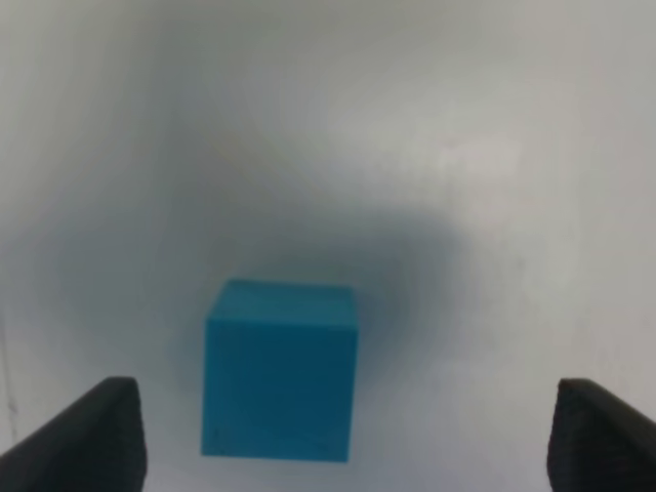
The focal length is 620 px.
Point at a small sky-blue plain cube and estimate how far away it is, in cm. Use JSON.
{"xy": [281, 340], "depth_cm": 16.4}
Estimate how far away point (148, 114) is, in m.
0.184
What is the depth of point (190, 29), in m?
0.179
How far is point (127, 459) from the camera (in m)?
0.090
